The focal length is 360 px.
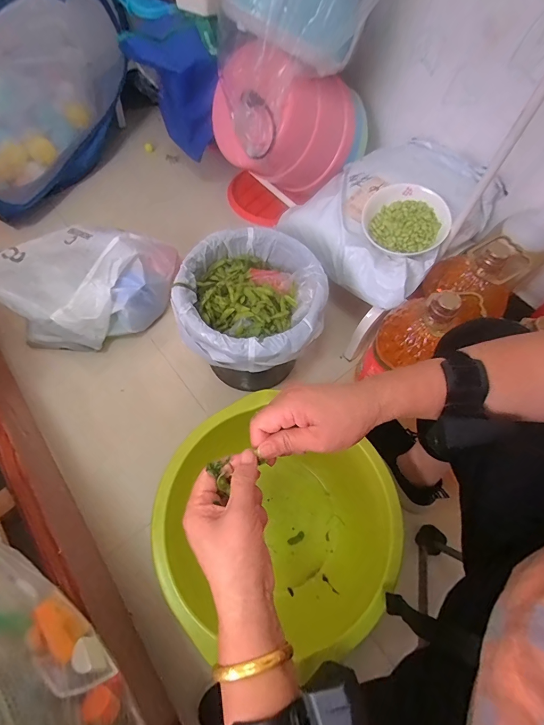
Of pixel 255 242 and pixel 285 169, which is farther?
pixel 285 169

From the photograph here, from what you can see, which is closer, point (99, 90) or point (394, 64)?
point (394, 64)

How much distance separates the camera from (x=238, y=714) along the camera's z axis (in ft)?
0.768

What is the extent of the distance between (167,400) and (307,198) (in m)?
0.668

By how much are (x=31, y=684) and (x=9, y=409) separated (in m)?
0.482

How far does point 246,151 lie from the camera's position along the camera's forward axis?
0.824 meters

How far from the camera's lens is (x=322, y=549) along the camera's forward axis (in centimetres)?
73.3

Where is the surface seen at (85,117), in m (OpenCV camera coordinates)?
(-0.609, -0.799, 1.176)

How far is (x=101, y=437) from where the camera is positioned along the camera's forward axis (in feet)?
2.709

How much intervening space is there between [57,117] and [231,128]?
71.9 centimetres

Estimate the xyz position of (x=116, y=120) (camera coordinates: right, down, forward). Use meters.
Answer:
(-0.555, -0.865, 1.287)

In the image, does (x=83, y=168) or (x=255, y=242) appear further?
(x=83, y=168)

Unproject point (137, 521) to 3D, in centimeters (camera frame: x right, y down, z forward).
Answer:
(-28.7, 34.0, 77.0)

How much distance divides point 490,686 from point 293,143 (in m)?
0.979

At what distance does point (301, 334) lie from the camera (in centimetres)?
63.3

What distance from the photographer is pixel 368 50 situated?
968 millimetres

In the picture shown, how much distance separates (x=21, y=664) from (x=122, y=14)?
1.505 meters

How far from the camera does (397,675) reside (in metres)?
0.401

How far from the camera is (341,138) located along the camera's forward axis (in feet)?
2.979

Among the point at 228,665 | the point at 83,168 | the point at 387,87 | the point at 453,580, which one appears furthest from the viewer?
the point at 83,168

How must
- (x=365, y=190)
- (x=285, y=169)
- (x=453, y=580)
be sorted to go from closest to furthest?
(x=453, y=580) → (x=365, y=190) → (x=285, y=169)

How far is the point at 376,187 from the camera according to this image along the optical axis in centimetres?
83.6

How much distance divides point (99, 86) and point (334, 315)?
1.031 m
